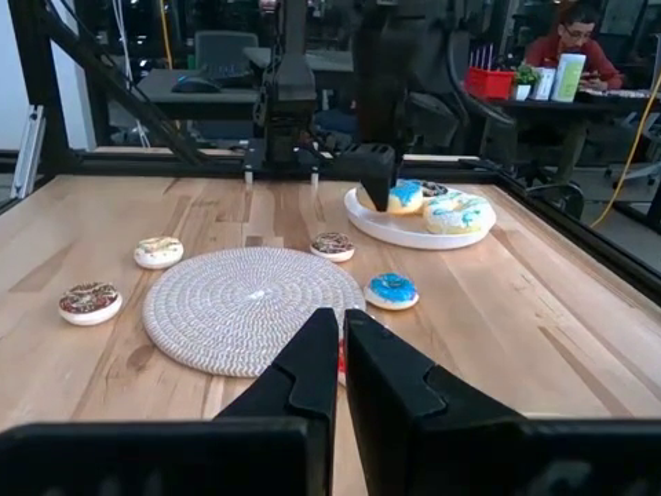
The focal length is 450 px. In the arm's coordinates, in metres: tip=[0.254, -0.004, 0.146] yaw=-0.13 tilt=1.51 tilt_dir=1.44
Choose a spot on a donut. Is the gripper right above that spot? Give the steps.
Donut: pixel (90, 303)
Spot straight below the gripper: below the picture
Gap right in the picture ≈ -0.186 m
Gap up in the picture ≈ 0.229 m
Picture right, in the arm's axes = (cos(yaw), sin(yaw)) = (cos(-0.13), sin(-0.13)) = (0.992, -0.130)
Picture up, in the arm's axes = (-sin(yaw), cos(yaw)) = (0.130, 0.992)
Move = gap right × picture right + gap up × picture up = -0.186 × (0.992, -0.130) + 0.229 × (0.130, 0.992) = (-0.155, 0.251) m
Target = tip + move = (0.254, -0.004) + (-0.155, 0.251) = (0.099, 0.247) m
Distance to move = √((-0.155)² + 0.251²) = 0.295 m
Lined up (within 0.02 m)? 0.295 ≥ 0.02, so no
